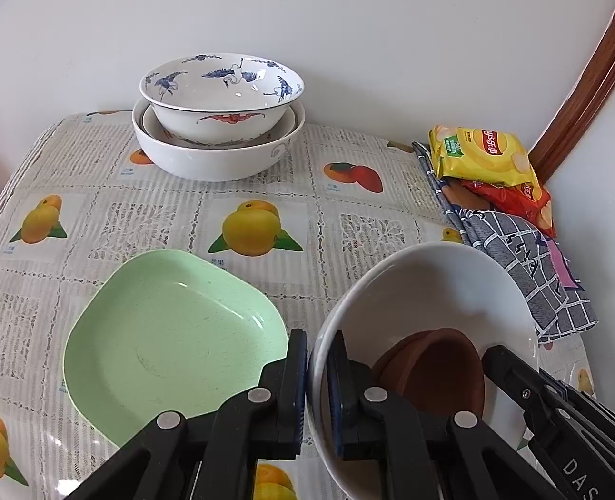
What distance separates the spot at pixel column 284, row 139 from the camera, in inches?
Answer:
11 in, roughly.
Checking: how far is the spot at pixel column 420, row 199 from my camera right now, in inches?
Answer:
I'd estimate 15 in.
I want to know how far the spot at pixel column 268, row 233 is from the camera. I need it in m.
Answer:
It's roughly 0.28 m from the lens.
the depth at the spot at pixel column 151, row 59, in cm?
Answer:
31 cm, roughly.
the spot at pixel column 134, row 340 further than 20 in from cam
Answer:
No
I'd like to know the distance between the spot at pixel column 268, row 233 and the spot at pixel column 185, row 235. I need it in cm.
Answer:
Best guess: 8 cm.
